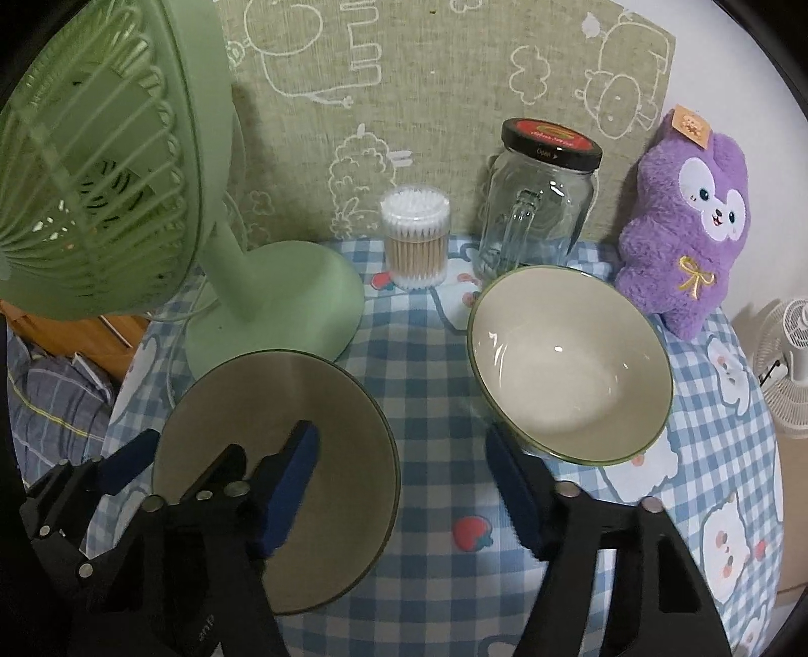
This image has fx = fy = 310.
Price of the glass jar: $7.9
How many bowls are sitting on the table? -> There are two bowls on the table.
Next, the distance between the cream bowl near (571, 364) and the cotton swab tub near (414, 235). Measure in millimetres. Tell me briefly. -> Approximately 142 mm.
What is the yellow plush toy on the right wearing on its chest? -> The toy is purple; it has a yellow bow.
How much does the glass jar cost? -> The glass jar costs $7.9.
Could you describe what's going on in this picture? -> A black gripper is held over a table with a blue and white checked cloth. On the table are bowls, a green fan, a container of cotton swabs, a glass jar with a handle and a plush toy. Behind them hangs a greenish fabric printed with white cartoon outlines.
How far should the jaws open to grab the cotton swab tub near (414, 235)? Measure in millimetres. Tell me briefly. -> Something like 51 mm.
